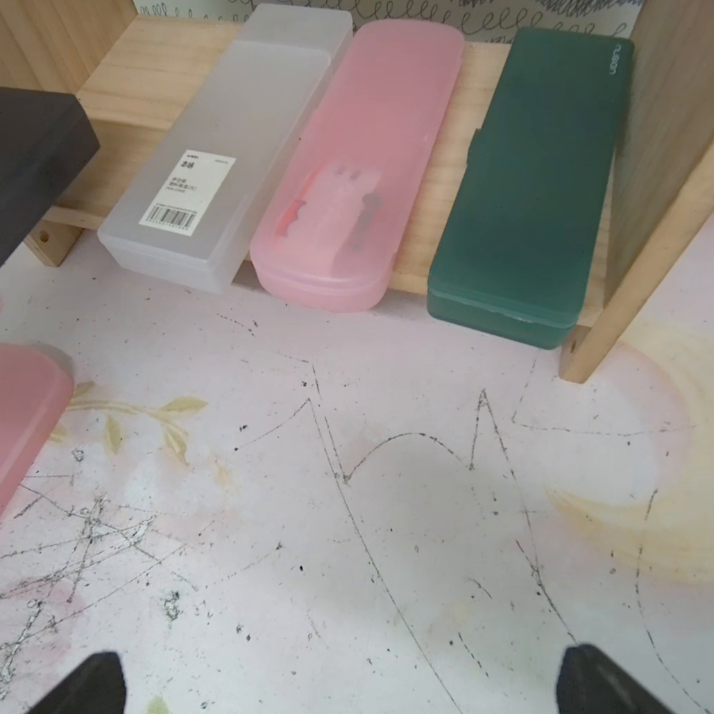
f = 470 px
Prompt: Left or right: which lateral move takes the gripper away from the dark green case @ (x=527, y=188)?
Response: Left

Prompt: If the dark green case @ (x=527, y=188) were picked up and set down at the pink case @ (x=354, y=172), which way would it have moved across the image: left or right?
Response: Left

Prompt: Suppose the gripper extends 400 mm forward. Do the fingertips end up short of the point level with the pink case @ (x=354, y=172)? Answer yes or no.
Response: No

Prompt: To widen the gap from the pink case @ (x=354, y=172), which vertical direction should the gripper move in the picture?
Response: Down

